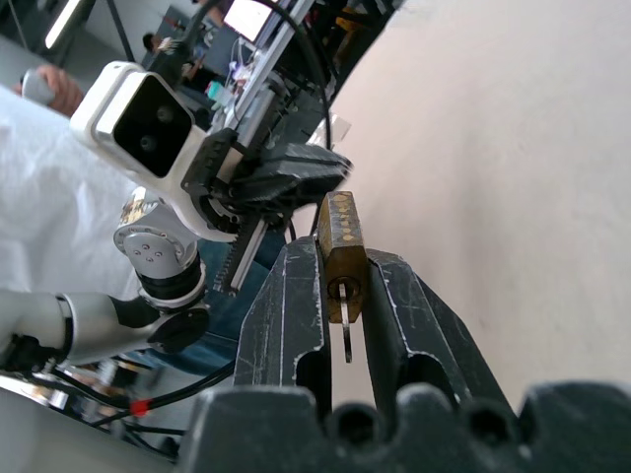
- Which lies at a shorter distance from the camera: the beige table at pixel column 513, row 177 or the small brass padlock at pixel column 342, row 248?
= small brass padlock
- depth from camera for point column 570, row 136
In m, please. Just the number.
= 0.230
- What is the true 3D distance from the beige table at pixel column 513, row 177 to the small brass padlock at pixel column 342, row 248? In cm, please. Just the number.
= 20.9
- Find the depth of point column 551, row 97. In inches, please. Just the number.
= 10.1
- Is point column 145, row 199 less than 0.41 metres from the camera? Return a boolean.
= True
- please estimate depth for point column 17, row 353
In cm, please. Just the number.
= 29.1
